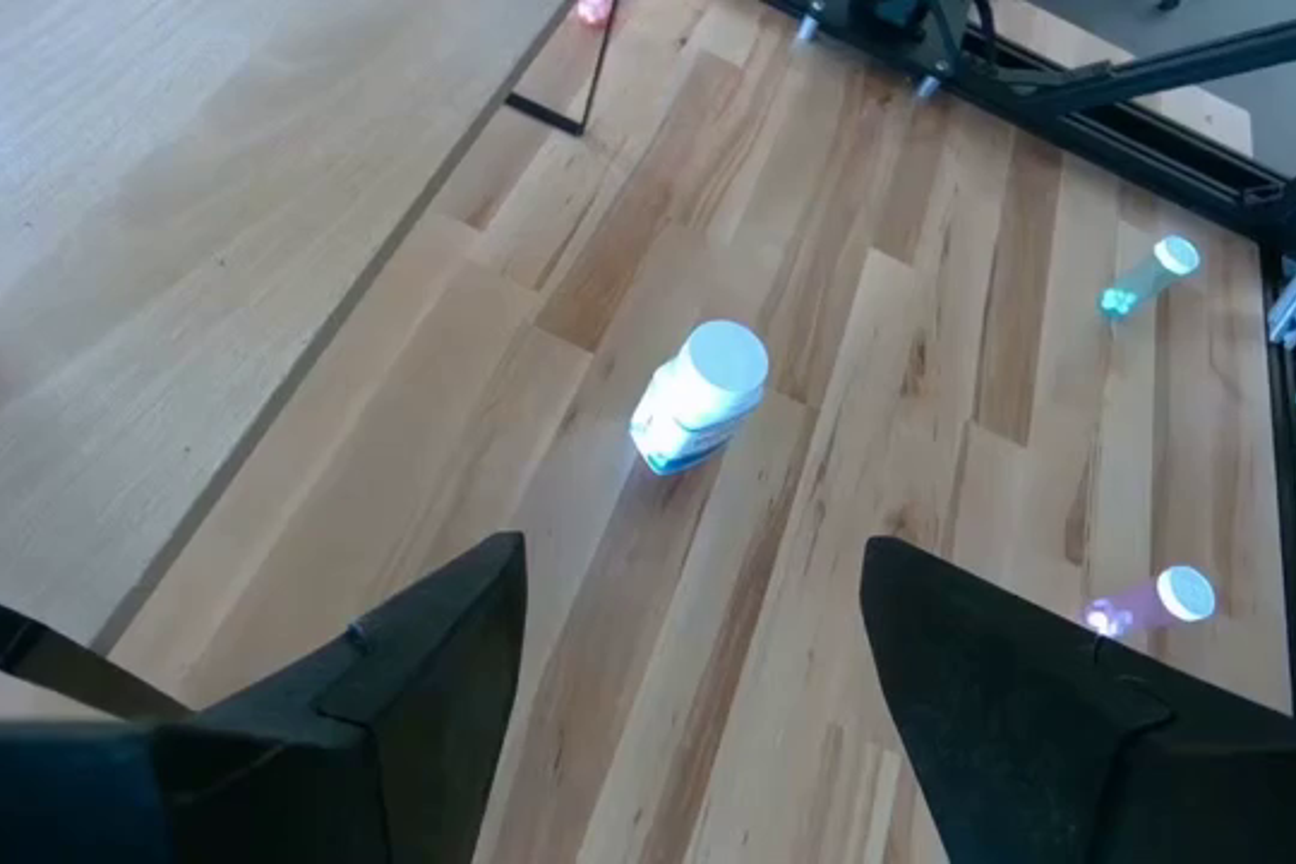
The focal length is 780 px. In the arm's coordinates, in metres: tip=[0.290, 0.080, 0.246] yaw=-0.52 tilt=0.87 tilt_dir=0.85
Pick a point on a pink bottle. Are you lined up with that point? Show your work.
Pink bottle: at (1153, 603)
Where the gripper would land, going straight down: (525, 767)
Gap right in the image ≈ 0.307 m
Gap up in the image ≈ 0.079 m
Image right, in the arm's axes = (cos(yaw), sin(yaw)) = (cos(-0.52), sin(-0.52)) = (0.868, -0.497)
Image up, in the arm's axes = (-sin(yaw), cos(yaw)) = (0.497, 0.868)
Move = gap right * image right + gap up * image up = 0.307 * (0.868, -0.497) + 0.079 * (0.497, 0.868) = (0.306, -0.084) m
New position = tip + move = (0.290, 0.080) + (0.306, -0.084) = (0.596, -0.004) m
Distance to move = sqrt(0.306^2 + (-0.084)^2) = 0.317 m
Lined up (within 0.02 m)? 0.317 >= 0.02, so no
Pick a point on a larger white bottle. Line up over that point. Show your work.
Larger white bottle: at (702, 394)
Where the gripper would land, going straight down: (525, 767)
Gap right in the image ≈ 0.060 m
Gap up in the image ≈ 0.147 m
Image right, in the arm's axes = (cos(yaw), sin(yaw)) = (cos(-0.52), sin(-0.52)) = (0.868, -0.497)
Image up, in the arm's axes = (-sin(yaw), cos(yaw)) = (0.497, 0.868)
Move = gap right * image right + gap up * image up = 0.060 * (0.868, -0.497) + 0.147 * (0.497, 0.868) = (0.125, 0.098) m
New position = tip + move = (0.290, 0.080) + (0.125, 0.098) = (0.415, 0.178) m
Distance to move = sqrt(0.125^2 + 0.098^2) = 0.159 m
Lined up already (within 0.02 m)? 0.159 >= 0.02, so no
